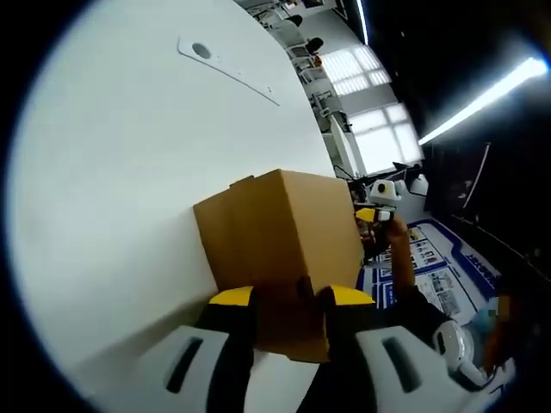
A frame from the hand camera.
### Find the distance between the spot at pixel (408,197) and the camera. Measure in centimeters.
396.9 cm

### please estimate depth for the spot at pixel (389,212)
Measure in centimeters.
36.4 cm

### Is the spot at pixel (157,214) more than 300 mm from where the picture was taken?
no

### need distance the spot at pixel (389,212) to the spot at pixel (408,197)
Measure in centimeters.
463.4 cm

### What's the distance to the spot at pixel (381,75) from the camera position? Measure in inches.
138.9 in

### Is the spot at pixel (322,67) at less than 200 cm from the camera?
no

